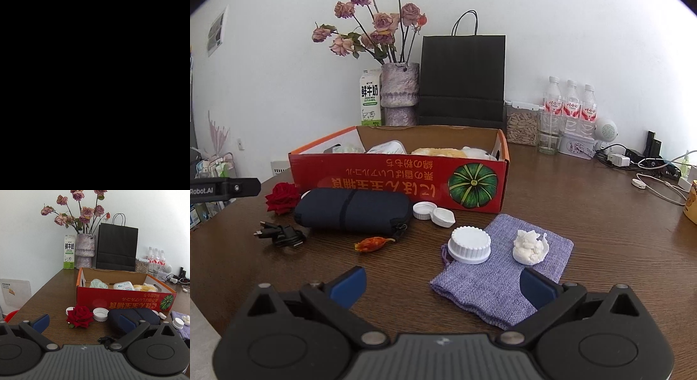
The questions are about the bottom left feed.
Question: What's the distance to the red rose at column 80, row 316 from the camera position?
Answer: The red rose at column 80, row 316 sits about 0.227 m away.

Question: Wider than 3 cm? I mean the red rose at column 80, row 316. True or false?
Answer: true

